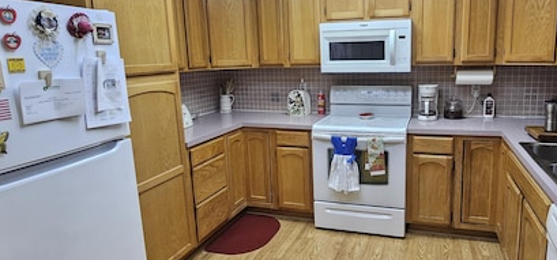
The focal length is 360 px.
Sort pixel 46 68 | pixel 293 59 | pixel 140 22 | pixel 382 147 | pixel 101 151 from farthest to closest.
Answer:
pixel 293 59, pixel 382 147, pixel 140 22, pixel 101 151, pixel 46 68

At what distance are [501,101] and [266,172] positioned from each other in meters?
2.05

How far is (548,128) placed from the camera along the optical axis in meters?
2.07

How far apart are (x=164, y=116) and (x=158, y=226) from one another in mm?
650

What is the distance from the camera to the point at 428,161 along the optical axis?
251cm

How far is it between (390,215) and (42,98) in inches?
87.5

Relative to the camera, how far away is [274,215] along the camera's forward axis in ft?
10.6

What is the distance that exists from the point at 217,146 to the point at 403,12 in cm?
173

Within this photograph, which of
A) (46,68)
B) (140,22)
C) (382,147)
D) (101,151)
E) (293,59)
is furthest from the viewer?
(293,59)

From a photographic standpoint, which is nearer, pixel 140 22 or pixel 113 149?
pixel 113 149

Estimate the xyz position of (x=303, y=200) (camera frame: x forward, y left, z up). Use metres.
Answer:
(3.00, -0.22, -0.59)

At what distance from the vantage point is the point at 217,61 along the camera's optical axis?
10.2ft

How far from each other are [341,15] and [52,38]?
199 centimetres

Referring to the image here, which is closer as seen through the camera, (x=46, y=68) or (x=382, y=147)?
(x=46, y=68)

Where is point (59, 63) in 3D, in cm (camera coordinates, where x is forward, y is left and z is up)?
(142, 77, 24)

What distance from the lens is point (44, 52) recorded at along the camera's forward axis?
1.37m

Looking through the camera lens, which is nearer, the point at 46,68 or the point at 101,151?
the point at 46,68

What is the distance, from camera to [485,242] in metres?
2.50

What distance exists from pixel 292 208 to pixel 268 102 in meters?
1.09

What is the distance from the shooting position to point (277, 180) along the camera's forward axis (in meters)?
3.06

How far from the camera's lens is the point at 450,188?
2.50m

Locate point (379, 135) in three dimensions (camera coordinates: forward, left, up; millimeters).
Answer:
(2544, -748, -40)

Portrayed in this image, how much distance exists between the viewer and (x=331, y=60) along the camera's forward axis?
2.83 meters
